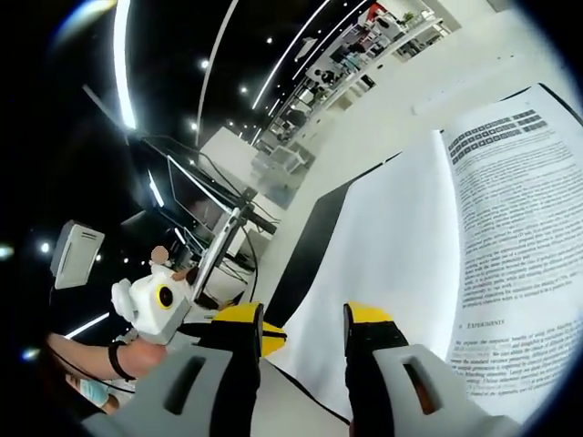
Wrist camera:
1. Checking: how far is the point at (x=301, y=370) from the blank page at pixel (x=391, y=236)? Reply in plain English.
Approximately 16.6 cm.
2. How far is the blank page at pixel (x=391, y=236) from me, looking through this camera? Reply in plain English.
Its depth is about 17.5 cm.
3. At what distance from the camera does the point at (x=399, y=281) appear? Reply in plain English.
13.5 cm or so.
